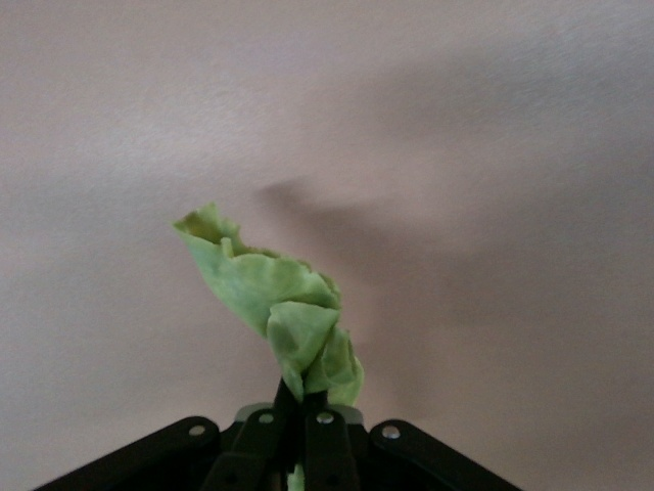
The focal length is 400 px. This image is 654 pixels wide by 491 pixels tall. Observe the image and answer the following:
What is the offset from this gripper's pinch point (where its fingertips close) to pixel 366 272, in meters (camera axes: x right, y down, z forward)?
(0.029, -0.051, 0.040)

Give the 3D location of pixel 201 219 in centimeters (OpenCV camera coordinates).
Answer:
(-4.6, -1.1, 14.1)

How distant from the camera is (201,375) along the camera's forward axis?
0.757 feet

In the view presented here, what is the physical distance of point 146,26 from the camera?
0.577ft

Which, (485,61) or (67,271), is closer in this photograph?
(485,61)

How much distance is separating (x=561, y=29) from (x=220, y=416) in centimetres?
26.5

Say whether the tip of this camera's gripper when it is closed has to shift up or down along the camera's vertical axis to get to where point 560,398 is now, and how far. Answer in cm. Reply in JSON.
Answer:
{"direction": "down", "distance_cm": 2.1}

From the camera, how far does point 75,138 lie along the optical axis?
7.62 inches

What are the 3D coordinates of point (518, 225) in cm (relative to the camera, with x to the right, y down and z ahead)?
(9.1, -1.2, 19.1)

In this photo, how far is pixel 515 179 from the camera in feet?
0.606

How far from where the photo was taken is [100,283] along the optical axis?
217 mm

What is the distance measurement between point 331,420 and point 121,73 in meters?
0.178

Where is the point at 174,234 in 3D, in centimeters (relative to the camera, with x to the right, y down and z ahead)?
(-8.1, -0.8, 20.5)

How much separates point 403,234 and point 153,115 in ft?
0.437

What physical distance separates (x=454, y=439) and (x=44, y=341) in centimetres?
24.9

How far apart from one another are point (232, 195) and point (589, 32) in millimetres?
173

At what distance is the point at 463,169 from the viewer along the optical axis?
185mm

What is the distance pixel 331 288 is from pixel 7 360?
0.225 meters

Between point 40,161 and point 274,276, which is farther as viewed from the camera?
point 40,161

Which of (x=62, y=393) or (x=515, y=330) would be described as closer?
(x=515, y=330)

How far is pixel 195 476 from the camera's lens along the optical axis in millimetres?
108

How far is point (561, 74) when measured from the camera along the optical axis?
0.558 ft

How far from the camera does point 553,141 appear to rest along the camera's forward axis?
7.03 inches

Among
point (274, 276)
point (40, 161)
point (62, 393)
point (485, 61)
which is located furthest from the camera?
point (62, 393)

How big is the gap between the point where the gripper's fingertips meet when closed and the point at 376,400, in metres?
0.077

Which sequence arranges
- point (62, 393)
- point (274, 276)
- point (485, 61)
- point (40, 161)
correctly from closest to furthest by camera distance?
1. point (274, 276)
2. point (485, 61)
3. point (40, 161)
4. point (62, 393)

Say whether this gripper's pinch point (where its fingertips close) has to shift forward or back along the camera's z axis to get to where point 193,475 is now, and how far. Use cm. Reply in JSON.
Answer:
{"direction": "back", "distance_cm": 5.7}
